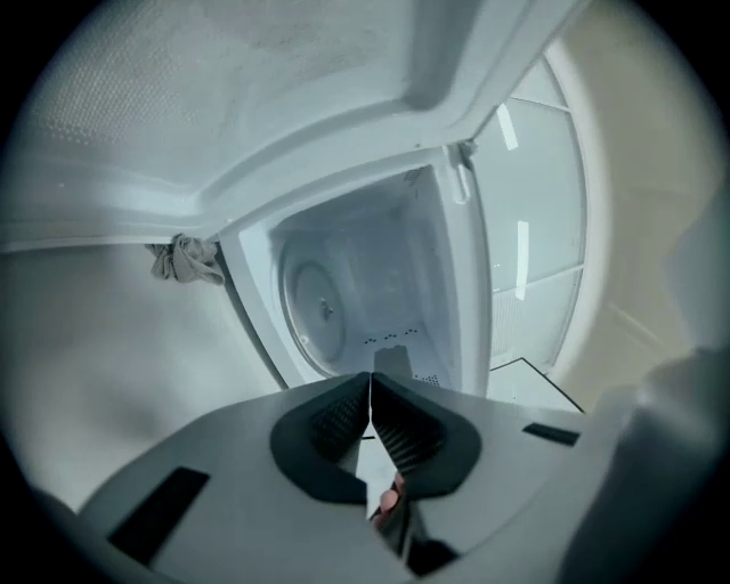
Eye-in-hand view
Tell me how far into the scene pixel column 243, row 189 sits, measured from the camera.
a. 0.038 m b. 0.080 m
b

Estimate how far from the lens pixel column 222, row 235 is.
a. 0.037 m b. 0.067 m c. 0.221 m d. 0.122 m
d

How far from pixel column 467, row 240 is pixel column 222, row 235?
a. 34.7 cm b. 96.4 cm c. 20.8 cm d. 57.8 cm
c

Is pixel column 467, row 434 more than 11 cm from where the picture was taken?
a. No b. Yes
a

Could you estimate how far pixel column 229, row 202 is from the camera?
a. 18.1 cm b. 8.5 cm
b

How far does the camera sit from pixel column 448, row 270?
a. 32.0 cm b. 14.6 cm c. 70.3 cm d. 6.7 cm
b

